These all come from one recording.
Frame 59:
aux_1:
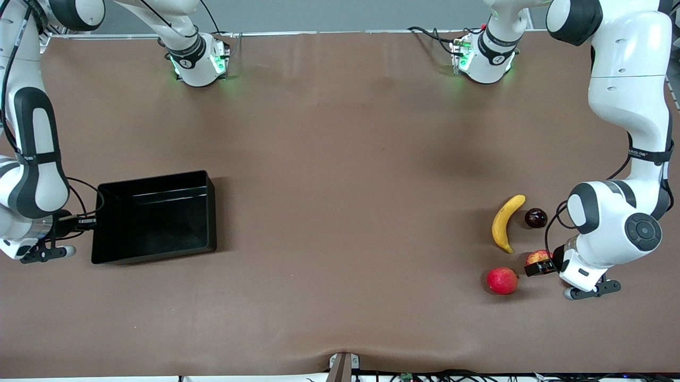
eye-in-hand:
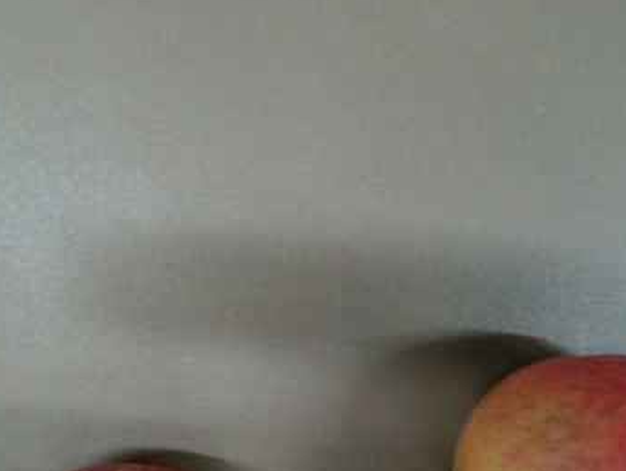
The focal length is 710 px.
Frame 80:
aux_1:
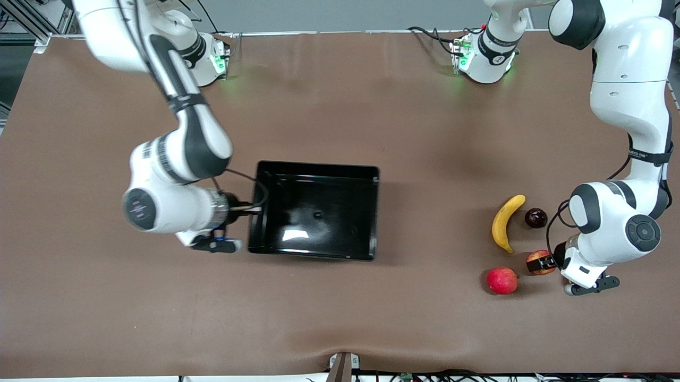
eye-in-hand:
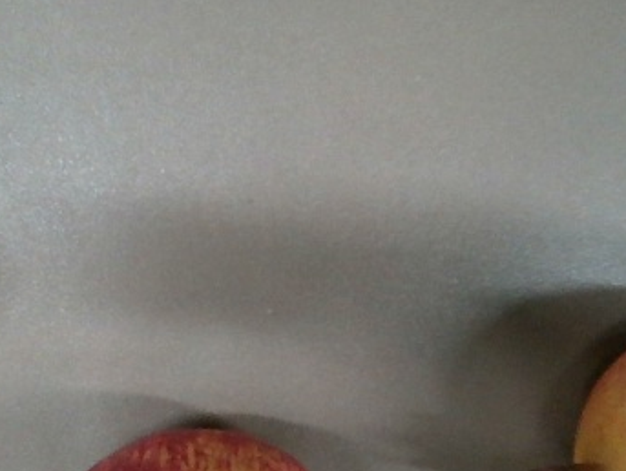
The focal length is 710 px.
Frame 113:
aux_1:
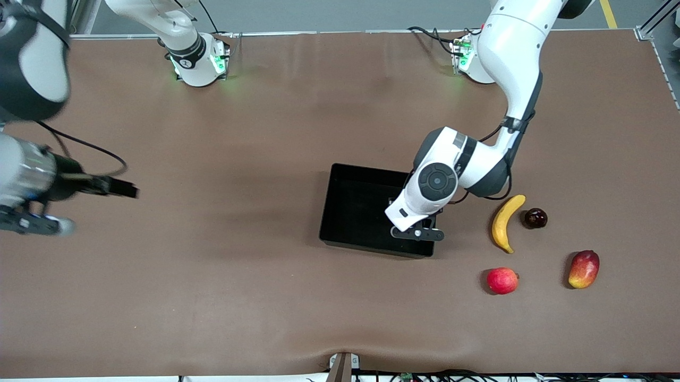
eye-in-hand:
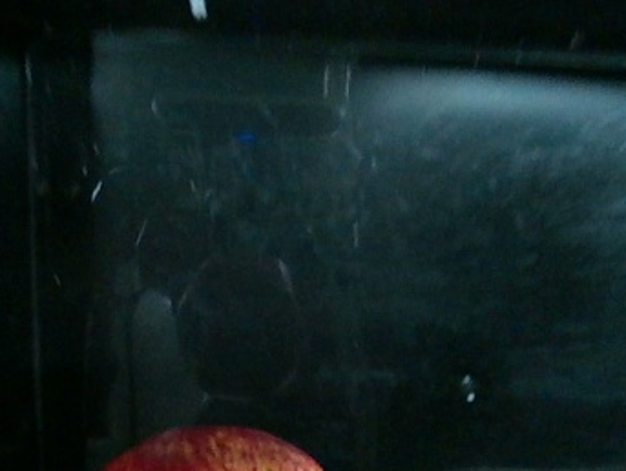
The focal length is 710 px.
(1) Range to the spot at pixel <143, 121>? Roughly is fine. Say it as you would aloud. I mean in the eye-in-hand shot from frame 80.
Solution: One hundred eighty millimetres
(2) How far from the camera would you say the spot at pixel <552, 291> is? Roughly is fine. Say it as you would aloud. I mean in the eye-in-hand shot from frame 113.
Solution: Two hundred forty millimetres
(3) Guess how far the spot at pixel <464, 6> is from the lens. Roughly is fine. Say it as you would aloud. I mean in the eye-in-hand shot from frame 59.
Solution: Two hundred twenty-one millimetres
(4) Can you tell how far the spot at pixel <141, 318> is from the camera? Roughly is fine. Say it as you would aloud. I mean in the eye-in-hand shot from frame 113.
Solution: Two hundred thirty-four millimetres
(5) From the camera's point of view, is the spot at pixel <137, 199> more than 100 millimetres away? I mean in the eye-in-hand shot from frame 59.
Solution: Yep
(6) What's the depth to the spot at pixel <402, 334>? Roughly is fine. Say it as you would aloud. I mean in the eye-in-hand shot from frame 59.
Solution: Two hundred fourteen millimetres
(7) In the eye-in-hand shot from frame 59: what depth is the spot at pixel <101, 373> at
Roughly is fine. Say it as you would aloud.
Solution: Two hundred three millimetres
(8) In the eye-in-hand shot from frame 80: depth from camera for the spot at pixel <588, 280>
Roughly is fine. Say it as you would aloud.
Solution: One hundred ninety-two millimetres
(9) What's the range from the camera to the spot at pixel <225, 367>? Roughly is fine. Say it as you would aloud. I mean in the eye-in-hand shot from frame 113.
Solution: Two hundred thirty-nine millimetres
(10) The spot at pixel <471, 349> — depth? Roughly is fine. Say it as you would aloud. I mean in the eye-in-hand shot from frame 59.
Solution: Two hundred sixteen millimetres
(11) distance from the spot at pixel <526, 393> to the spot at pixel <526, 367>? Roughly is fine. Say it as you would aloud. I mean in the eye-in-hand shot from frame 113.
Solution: Nine millimetres
